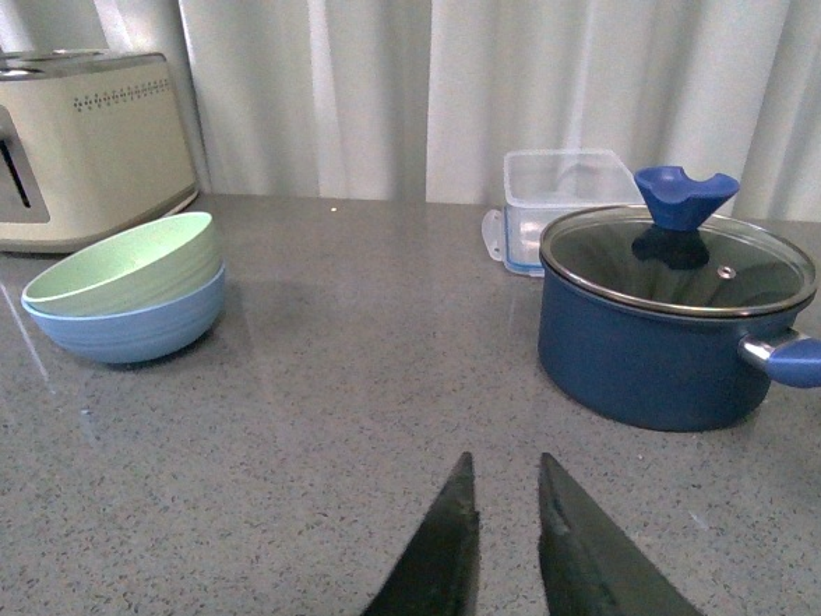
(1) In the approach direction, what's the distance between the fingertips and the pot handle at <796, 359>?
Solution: around 15.9 cm
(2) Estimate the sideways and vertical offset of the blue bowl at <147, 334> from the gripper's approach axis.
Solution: 21.2 cm to the left and 11.3 cm down
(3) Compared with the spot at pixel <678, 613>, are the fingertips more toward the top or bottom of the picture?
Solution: top
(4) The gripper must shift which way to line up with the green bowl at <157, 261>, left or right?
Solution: left
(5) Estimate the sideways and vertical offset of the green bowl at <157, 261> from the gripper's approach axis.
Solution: 19.5 cm to the left and 6.3 cm down
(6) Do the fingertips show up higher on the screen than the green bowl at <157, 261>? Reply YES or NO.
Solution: NO
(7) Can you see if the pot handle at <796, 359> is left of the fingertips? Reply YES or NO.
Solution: NO
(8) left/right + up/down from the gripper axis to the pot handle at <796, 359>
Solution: 16.6 cm to the right and 7.6 cm down
